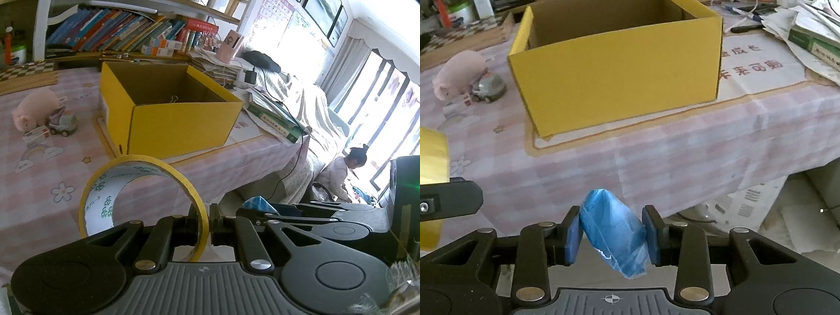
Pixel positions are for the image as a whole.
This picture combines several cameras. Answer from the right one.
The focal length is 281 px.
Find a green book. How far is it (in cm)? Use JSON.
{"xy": [838, 66], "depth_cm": 36.7}
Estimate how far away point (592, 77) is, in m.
0.298
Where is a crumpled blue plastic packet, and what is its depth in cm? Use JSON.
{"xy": [614, 230], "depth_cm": 12.3}
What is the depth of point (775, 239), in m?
0.891
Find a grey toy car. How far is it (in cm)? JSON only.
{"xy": [489, 88], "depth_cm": 41.1}
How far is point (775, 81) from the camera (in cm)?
37.3
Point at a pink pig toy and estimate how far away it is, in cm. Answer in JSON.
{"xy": [458, 73], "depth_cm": 42.3}
